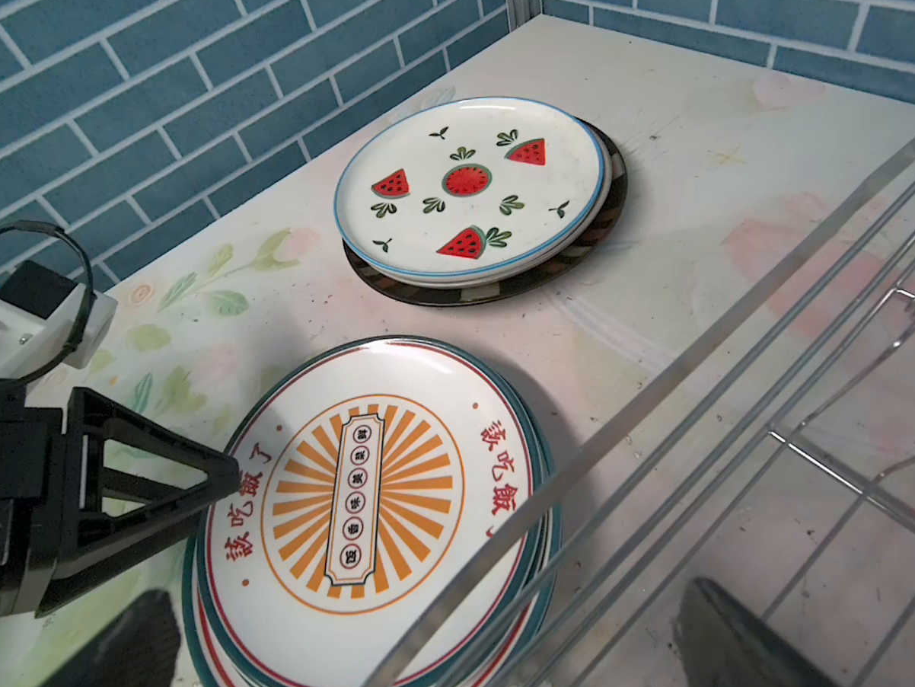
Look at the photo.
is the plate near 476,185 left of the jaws no
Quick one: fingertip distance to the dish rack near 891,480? It's 26.6 centimeters.
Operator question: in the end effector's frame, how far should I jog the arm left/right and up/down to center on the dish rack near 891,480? Move 22.3 centimeters to the right and 8.4 centimeters down.
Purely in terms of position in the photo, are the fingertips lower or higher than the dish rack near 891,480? In the photo, the fingertips appear lower than the dish rack near 891,480.
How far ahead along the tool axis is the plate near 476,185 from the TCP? 34.9 centimeters or so.
